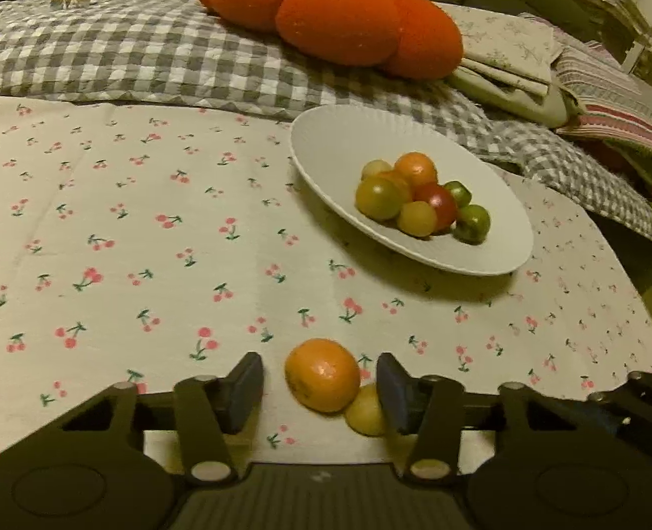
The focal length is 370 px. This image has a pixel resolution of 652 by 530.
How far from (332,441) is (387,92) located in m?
0.367

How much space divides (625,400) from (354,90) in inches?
14.44

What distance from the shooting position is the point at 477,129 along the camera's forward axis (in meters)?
0.427

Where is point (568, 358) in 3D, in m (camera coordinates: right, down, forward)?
(0.189, 0.071, 0.239)

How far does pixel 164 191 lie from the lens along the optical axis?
0.235 meters

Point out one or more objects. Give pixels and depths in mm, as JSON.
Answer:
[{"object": "cherry-print counter", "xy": [124, 248], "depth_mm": 194}, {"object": "round orange fruit", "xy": [322, 374], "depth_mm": 149}]

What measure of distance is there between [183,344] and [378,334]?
0.106 meters

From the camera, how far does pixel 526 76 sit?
50.6 centimetres

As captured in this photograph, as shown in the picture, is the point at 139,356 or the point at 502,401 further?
the point at 139,356

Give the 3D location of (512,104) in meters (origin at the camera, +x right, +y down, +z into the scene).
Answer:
(0.316, -0.274, 0.535)

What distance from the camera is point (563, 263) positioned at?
0.341m

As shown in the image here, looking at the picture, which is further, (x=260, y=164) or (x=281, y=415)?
(x=260, y=164)

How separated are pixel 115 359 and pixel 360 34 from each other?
34.5 centimetres

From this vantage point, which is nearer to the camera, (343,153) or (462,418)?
(462,418)

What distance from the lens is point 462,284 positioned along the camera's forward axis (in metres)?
0.257

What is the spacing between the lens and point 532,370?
0.219m

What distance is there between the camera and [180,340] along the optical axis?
0.168 meters

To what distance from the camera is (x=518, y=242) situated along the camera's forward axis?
0.264 metres
